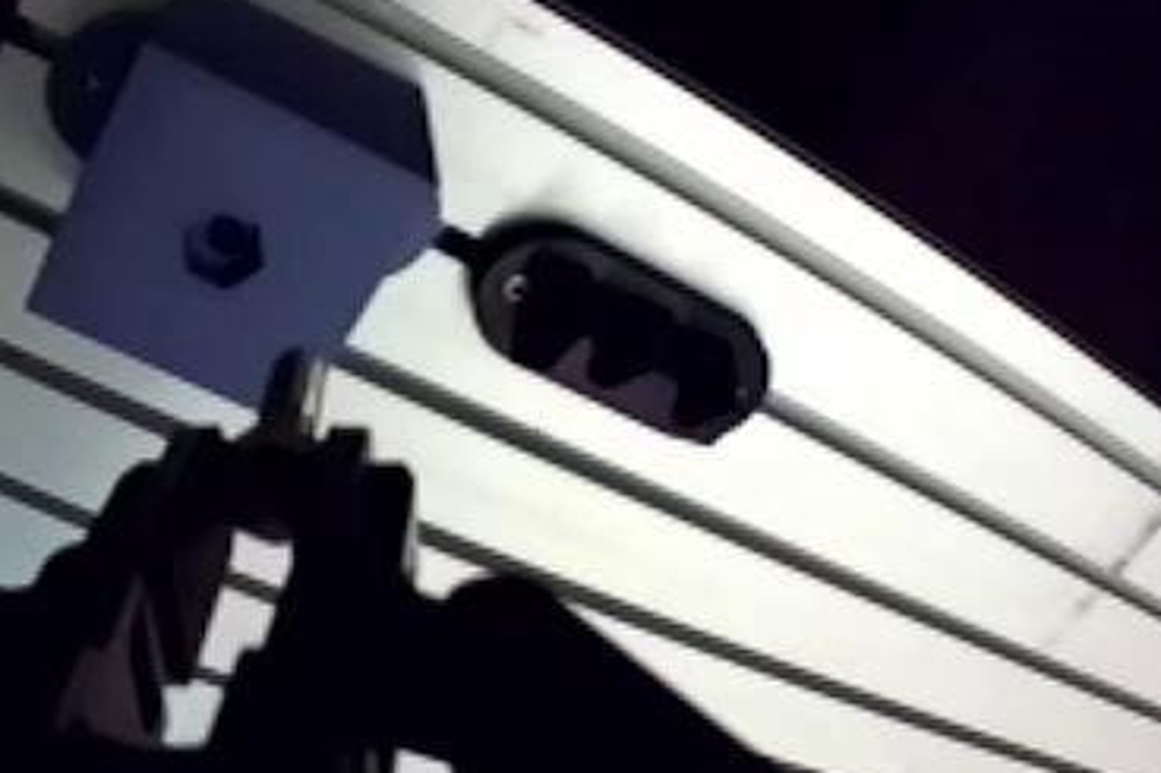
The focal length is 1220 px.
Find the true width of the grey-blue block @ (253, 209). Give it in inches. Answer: I'd say 3.0 in.
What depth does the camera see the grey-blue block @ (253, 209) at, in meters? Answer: 0.272 m or so.
